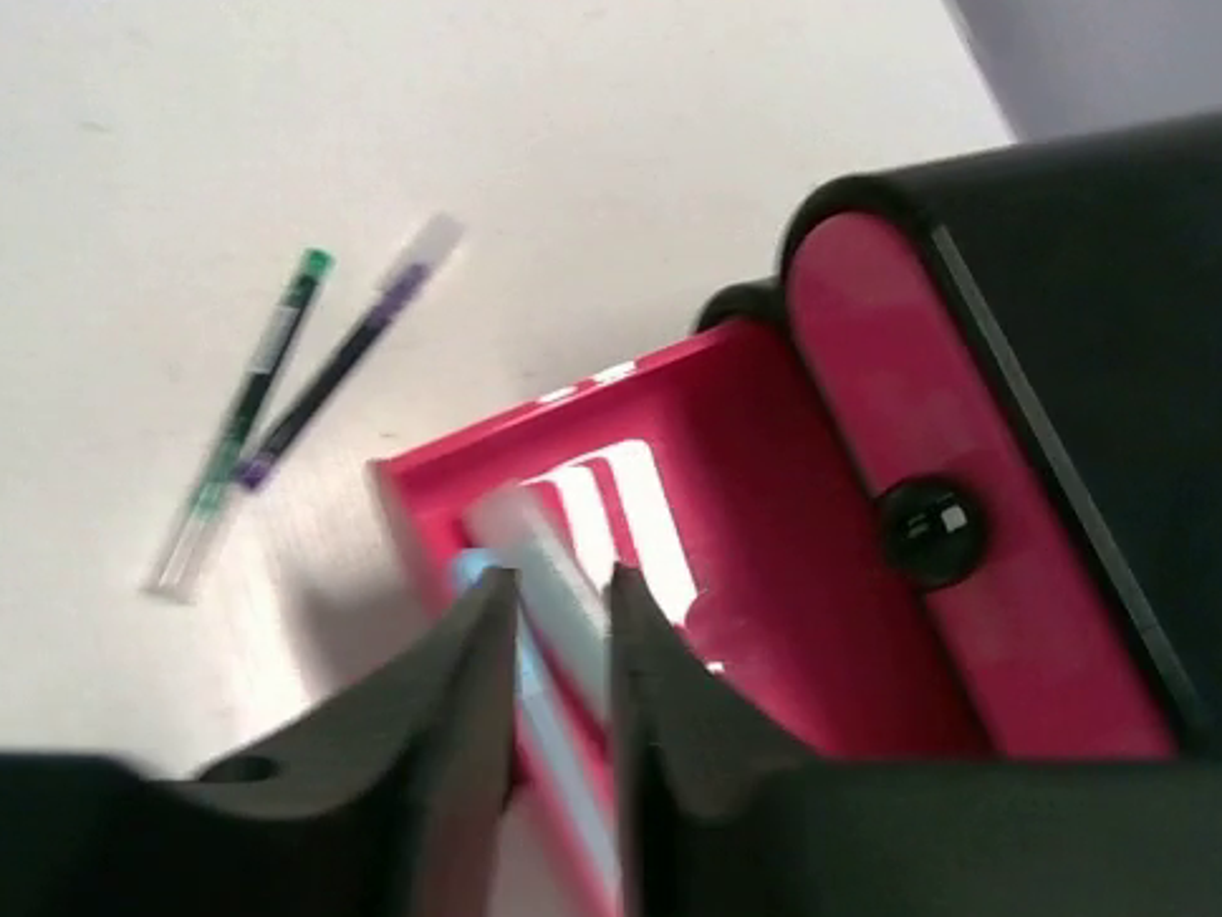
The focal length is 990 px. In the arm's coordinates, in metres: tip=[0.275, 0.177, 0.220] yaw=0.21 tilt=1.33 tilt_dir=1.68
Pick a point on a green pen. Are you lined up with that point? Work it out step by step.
Green pen: pixel (180, 567)
Going straight down, the gripper lands at: (337, 767)
Gap right in the image ≈ -0.059 m
Gap up in the image ≈ 0.061 m
Image right, in the arm's axes = (cos(yaw), sin(yaw)) = (cos(0.21), sin(0.21)) = (0.978, 0.208)
Image up, in the arm's axes = (-sin(yaw), cos(yaw)) = (-0.208, 0.978)
Move = gap right × image right + gap up × image up = -0.059 × (0.978, 0.208) + 0.061 × (-0.208, 0.978) = (-0.070, 0.047) m
Target = tip + move = (0.275, 0.177) + (-0.070, 0.047) = (0.205, 0.224) m
Distance to move = √((-0.070)² + 0.047²) = 0.084 m
Lined up (within 0.02 m)? 0.084 ≥ 0.02, so no
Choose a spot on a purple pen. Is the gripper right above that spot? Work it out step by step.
Purple pen: pixel (438, 238)
Going straight down, the gripper lands at: (337, 767)
Gap right in the image ≈ 0.016 m
Gap up in the image ≈ 0.212 m
Image right, in the arm's axes = (cos(yaw), sin(yaw)) = (cos(0.21), sin(0.21)) = (0.978, 0.208)
Image up, in the arm's axes = (-sin(yaw), cos(yaw)) = (-0.208, 0.978)
Move = gap right × image right + gap up × image up = 0.016 × (0.978, 0.208) + 0.212 × (-0.208, 0.978) = (-0.028, 0.211) m
Target = tip + move = (0.275, 0.177) + (-0.028, 0.211) = (0.247, 0.388) m
Distance to move = √((-0.028)² + 0.211²) = 0.213 m
Lined up (within 0.02 m)? 0.213 ≥ 0.02, so no
